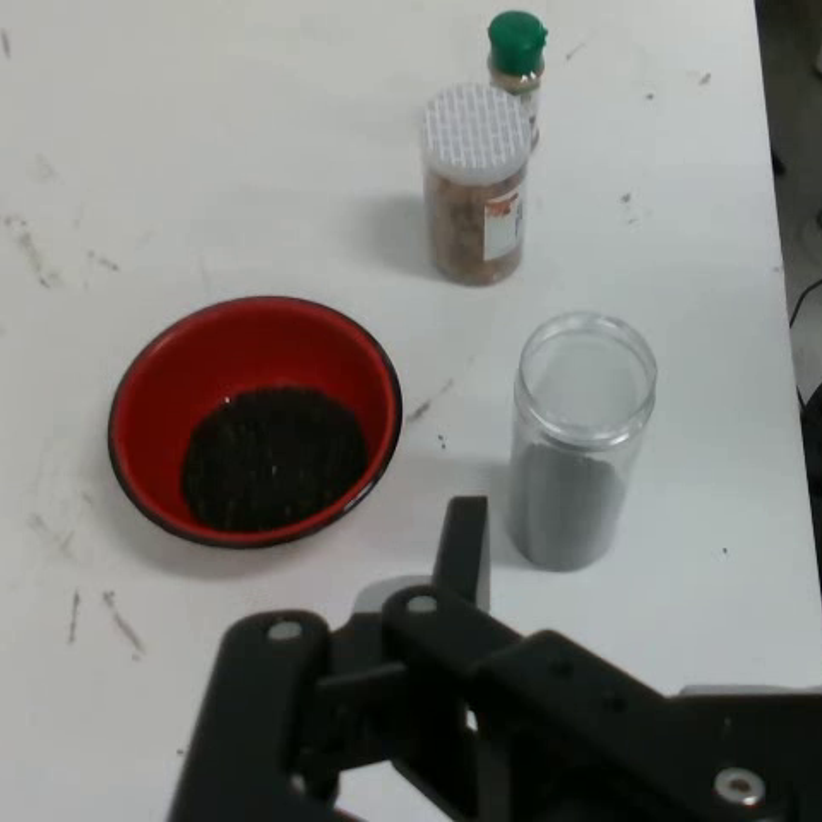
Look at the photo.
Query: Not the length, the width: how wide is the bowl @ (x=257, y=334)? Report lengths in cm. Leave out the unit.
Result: 15.7
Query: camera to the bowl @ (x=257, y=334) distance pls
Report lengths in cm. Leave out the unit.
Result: 61.7
